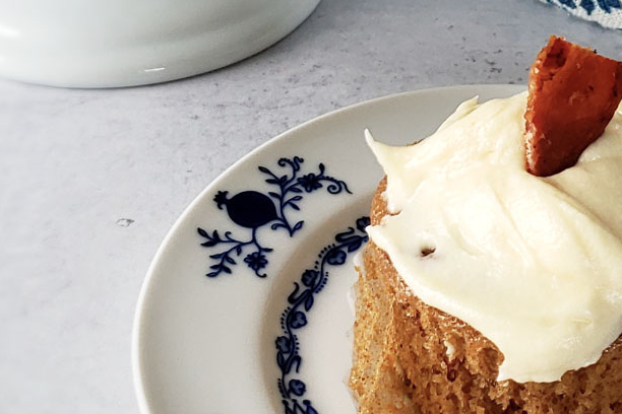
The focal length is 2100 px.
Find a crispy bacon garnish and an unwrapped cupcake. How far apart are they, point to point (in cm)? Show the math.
Crispy bacon garnish: at (568, 105), depth ≈ 39.6 cm
Unwrapped cupcake: at (570, 327), depth ≈ 37.9 cm
Offset in the image plane ≈ 4.0 cm
Depth offset = 39.6 − 37.9 = 1.7 cm
Distance = √(offset in the image plane² + depth offset²) = √(4.0² + 1.7²) = 4.3 cm
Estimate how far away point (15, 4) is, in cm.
53.4
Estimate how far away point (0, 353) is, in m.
0.440
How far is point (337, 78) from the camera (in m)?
0.529
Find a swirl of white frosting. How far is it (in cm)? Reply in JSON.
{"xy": [549, 232], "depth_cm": 38.5}
